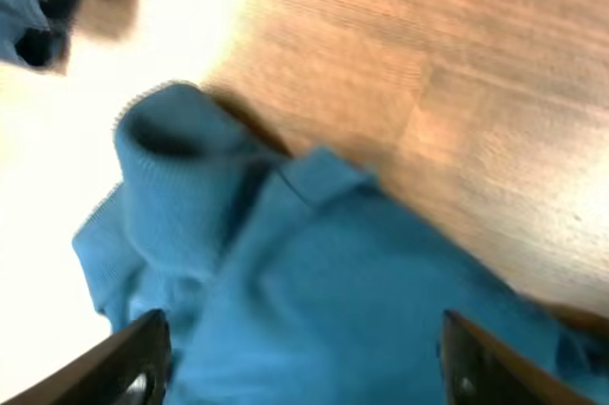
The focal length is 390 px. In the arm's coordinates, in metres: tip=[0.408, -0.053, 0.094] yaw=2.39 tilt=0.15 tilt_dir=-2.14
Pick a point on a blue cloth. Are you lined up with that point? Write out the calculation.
Blue cloth: pixel (304, 281)
Going straight down, the gripper lands at: (310, 219)
Error right in the picture: about -0.003 m
Error up in the picture: about -0.029 m
Picture right, in the arm's axes = (cos(yaw), sin(yaw)) = (cos(2.39), sin(2.39)) = (-0.731, 0.683)
Picture up, in the arm's axes = (-sin(yaw), cos(yaw)) = (-0.683, -0.731)
Move = error right * picture right + error up * picture up = -0.003 * (-0.731, 0.683) + (-0.029) * (-0.683, -0.731) = (0.022, 0.019) m
Goal = tip + move = (0.408, -0.053) + (0.022, 0.019) = (0.430, -0.034) m
Length of the move = sqrt(0.022^2 + 0.019^2) = 0.029 m
Lined up (within 0.02 m)? 0.029 >= 0.02, so no
